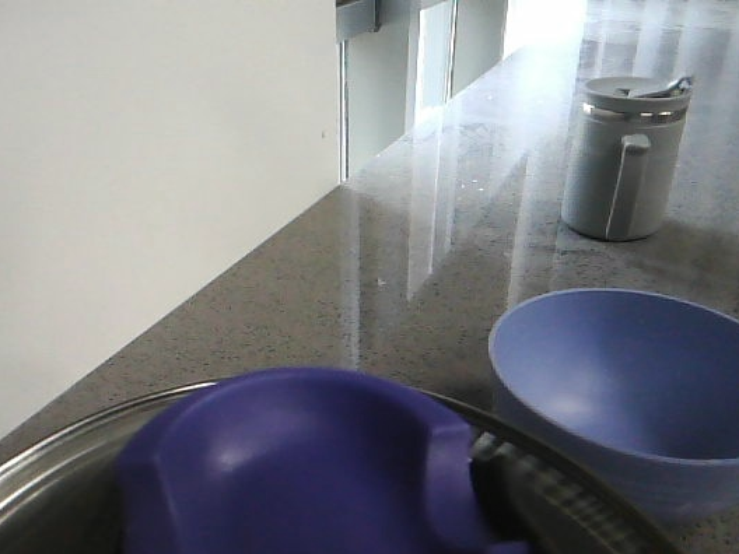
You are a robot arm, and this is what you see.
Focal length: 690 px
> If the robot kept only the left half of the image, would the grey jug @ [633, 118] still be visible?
no
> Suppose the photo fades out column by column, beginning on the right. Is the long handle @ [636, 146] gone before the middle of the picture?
yes
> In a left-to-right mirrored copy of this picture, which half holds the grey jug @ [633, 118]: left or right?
left
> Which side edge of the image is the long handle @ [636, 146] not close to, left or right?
left
